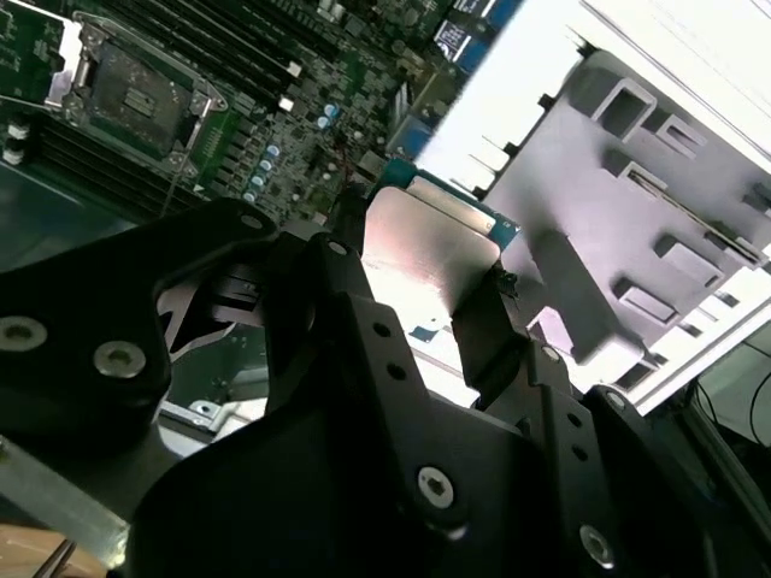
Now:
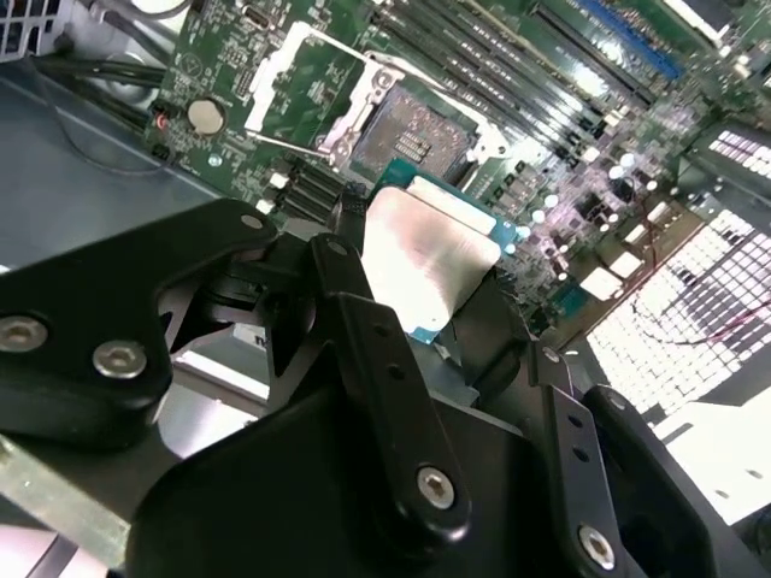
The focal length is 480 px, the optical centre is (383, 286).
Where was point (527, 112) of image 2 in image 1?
[232, 68]
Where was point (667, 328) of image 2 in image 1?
hidden
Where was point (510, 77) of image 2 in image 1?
[209, 35]
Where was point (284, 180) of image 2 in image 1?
[23, 131]
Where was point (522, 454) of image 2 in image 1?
on the gripper
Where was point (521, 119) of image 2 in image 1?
[228, 75]
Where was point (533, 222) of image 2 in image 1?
[269, 173]
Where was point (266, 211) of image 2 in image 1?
[13, 161]
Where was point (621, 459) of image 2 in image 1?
on the gripper
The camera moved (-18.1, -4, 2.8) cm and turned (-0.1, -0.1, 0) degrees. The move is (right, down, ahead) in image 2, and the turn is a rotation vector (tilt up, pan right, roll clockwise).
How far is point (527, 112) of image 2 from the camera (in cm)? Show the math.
Same point in image 1: (232, 68)
Lens distortion: small
With the camera's turn undone = (232, 68) rotated by (0.1, 0.1, 0) degrees = (233, 67)
Disparity in x = 233 - 527 = -294 px
Pixels from centre = 233 - 383 = -150 px
Depth = (focal length * move right - pixels from centre * move ahead) / disparity = (480 * (-18.1) - (-150) * 2.8) / (-294) = (-8688 - (-420)) / (-294) = -8268 / (-294) = 28.1 cm
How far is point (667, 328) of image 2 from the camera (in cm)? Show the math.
Same point in image 1: hidden, so can't triangulate
Depth ≈ 26.5 cm
